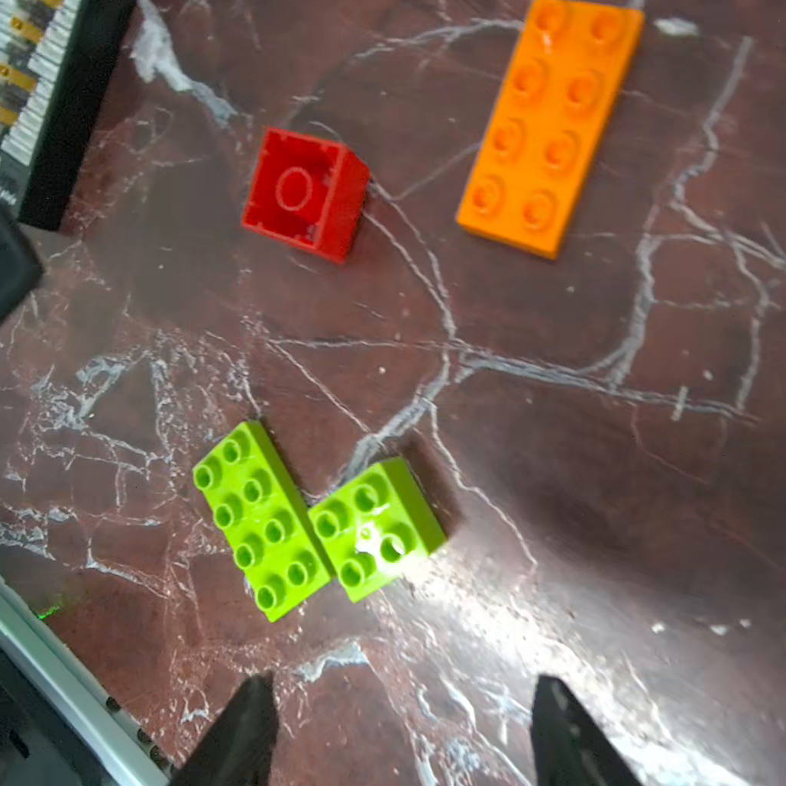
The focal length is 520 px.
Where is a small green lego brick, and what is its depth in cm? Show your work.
Position in the image: (377, 525)
Edges: (327, 554), (424, 500)
Apparent size = sqrt((424 - 327)**2 + (554 - 500)**2) = 111 px
Actual size ~ 3.6 cm
Distance from the camera = focal length * actual size / apparent size = 520 * 3.6 / 111 = 16.9 cm
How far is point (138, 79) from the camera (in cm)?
22.3
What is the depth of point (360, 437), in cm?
18.6
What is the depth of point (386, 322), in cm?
18.1
